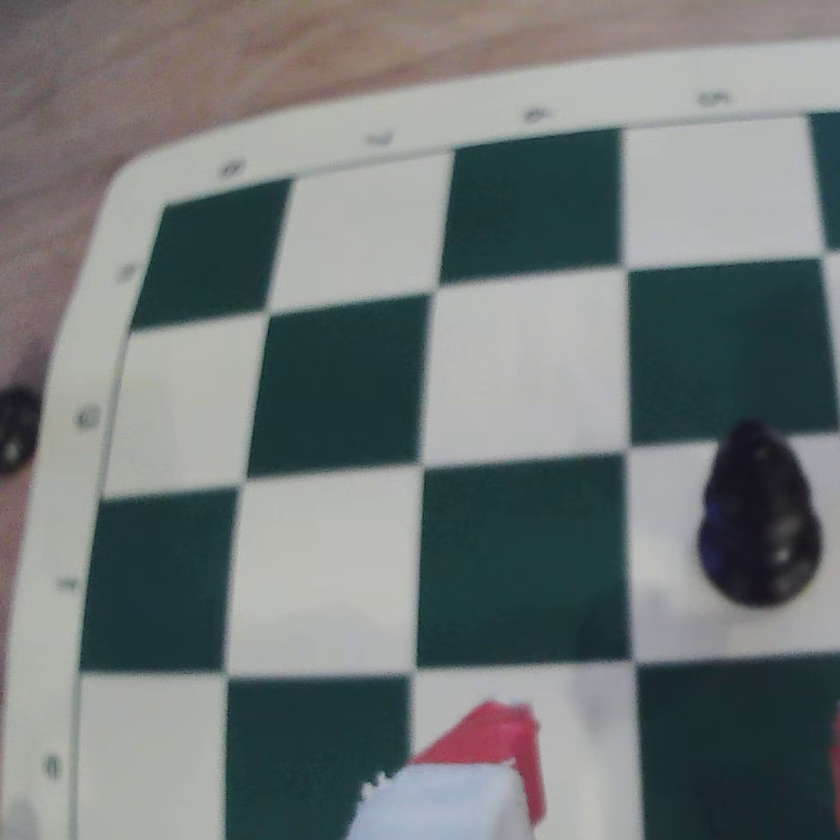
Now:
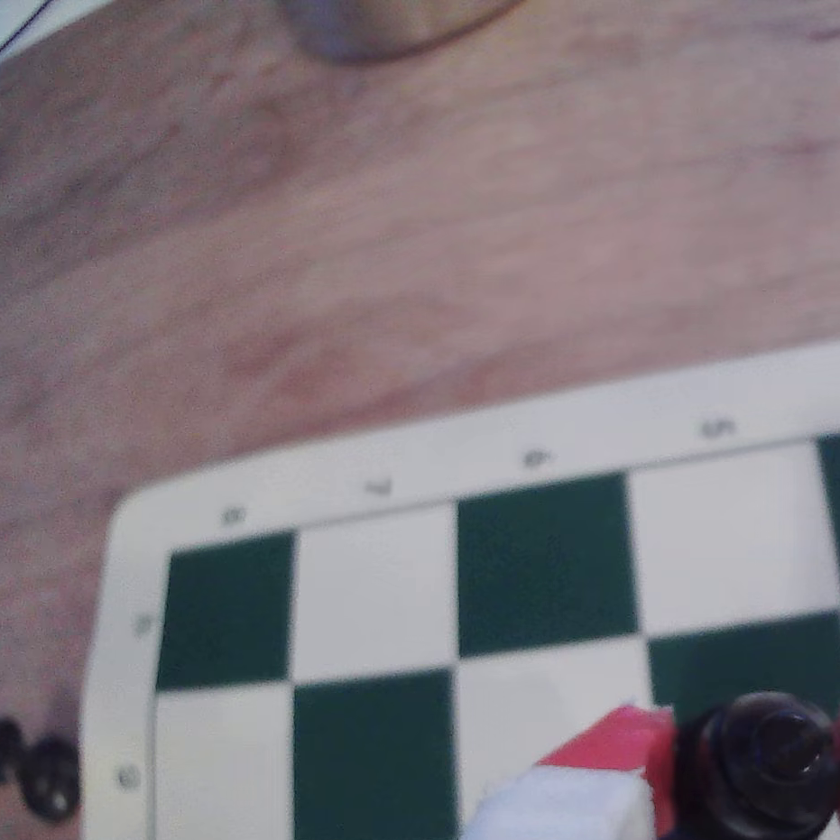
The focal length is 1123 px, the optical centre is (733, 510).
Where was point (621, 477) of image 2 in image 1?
[616, 132]
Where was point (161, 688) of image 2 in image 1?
[135, 328]
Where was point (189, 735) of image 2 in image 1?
[156, 372]
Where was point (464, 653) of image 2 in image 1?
[444, 281]
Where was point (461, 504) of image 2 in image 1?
[458, 152]
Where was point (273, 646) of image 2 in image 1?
[255, 281]
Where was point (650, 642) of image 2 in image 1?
[632, 274]
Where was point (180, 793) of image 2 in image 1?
[138, 435]
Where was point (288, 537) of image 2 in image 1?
[284, 184]
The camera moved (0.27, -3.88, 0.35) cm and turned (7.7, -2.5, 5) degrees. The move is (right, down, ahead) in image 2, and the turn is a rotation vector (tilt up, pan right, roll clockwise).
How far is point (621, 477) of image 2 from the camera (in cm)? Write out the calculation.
In image 1: (616, 132)
Lens distortion: too large to triangulate
Estimated depth ≈ 22.0 cm
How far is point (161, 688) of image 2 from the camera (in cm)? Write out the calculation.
In image 1: (135, 328)
Lens distortion: too large to triangulate
Estimated depth ≈ 20.8 cm
